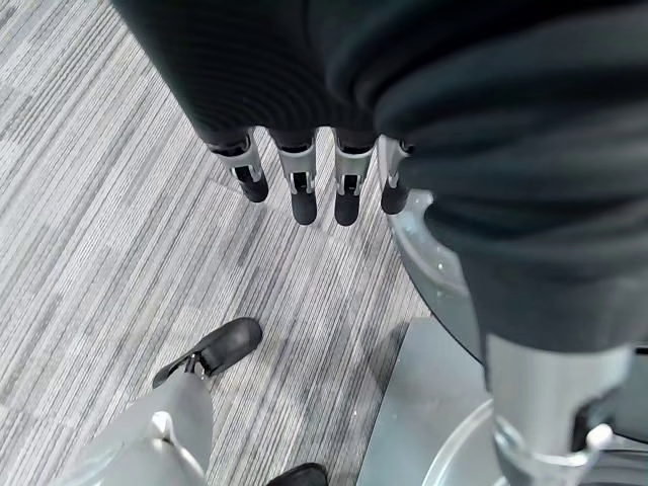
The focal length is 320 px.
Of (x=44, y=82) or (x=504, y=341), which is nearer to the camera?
(x=504, y=341)

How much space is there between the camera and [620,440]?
0.22 metres

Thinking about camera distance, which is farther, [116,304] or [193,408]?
[116,304]

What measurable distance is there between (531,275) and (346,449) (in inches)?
24.01

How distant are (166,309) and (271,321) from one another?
6.80 inches

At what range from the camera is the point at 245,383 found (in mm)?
537

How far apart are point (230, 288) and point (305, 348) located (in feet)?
0.56

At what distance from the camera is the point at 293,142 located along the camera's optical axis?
112 millimetres

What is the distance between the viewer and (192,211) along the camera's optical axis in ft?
1.81

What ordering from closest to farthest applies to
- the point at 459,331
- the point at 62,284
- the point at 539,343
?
the point at 539,343 → the point at 459,331 → the point at 62,284

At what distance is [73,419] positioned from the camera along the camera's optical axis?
0.47 metres

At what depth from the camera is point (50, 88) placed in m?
0.53

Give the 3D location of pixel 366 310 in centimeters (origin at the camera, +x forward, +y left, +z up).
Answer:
(60.9, -6.7, -9.3)

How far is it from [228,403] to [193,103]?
545 millimetres

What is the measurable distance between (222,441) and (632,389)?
1.743ft

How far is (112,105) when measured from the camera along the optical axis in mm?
551

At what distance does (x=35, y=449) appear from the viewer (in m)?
0.46

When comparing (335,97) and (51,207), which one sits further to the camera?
(51,207)

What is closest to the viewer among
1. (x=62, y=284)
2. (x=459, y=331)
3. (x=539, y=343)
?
(x=539, y=343)

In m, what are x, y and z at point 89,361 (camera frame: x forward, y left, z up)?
(0.489, 0.373, -0.154)

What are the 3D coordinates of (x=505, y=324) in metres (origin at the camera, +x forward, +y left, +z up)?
(0.065, -0.036, -0.013)

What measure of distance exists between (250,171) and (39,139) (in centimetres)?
60.0

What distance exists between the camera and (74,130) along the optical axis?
0.53 metres
